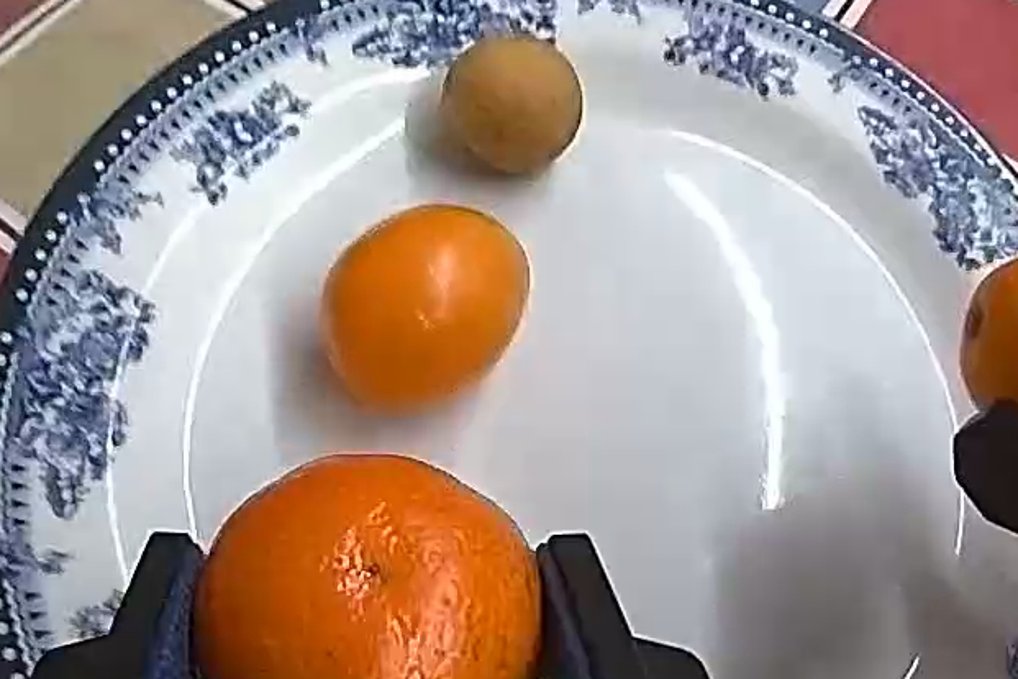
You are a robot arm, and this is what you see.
<question>A scan reads the image's pixels row by row starting from the top. Which does it reach first, the brownish round fruit at (x=512, y=104) or the large orange at (x=368, y=628)?</question>
<answer>the brownish round fruit</answer>
<question>If you kept only the pixel columns with index above width / 2, would the part of the blue-and-white plate at (x=86, y=341) still be visible?</question>
<answer>no</answer>
